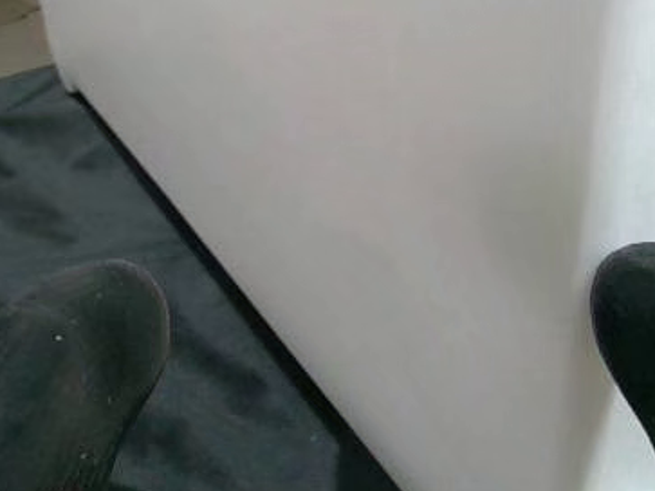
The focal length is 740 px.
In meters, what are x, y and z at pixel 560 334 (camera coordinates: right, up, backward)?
(0.035, -0.013, -0.111)

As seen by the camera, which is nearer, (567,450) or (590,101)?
(590,101)

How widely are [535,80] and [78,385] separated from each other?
0.067 m

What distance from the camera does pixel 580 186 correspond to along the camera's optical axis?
3.83 inches

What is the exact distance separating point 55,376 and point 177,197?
280 millimetres

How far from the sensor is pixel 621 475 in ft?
0.419

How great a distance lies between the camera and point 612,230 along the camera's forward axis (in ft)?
0.324

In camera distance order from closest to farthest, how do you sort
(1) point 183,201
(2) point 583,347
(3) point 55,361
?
(3) point 55,361 → (2) point 583,347 → (1) point 183,201

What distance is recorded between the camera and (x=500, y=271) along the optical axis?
0.385 feet

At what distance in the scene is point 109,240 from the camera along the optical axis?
358mm

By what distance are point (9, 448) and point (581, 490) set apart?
0.330ft

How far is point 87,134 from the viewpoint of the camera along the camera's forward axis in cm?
46.2

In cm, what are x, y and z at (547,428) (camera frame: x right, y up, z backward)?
(3.7, -3.1, -12.6)

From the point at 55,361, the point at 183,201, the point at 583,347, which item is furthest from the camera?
the point at 183,201

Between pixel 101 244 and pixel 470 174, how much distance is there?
274 millimetres

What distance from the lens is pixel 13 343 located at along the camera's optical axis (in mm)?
72

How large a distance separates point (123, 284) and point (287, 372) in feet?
0.595

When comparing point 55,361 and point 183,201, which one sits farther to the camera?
point 183,201

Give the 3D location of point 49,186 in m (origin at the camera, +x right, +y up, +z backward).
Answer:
(-0.158, 0.033, -0.414)

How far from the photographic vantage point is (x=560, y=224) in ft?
0.336

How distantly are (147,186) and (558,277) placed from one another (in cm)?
32.1

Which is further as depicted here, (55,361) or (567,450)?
(567,450)

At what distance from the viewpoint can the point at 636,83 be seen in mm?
88
